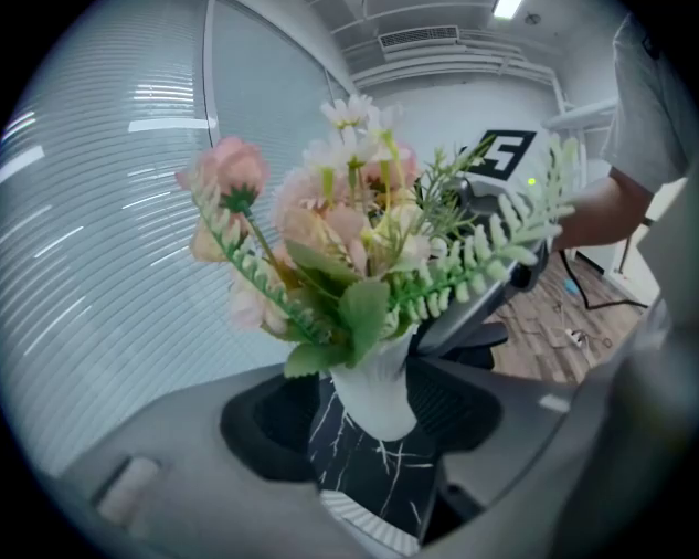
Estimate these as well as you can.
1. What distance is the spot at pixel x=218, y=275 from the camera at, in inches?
Roughly 15.2 in.
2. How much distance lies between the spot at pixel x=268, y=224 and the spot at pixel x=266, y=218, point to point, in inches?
Roughly 1.0 in.
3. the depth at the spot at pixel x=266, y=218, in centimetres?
Roughly 53.0 cm.
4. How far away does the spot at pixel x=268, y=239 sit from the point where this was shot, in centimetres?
Roughly 53.8 cm.
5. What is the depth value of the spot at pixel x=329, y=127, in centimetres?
Roughly 92.1 cm.
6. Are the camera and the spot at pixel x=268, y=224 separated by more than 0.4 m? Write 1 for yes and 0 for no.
1
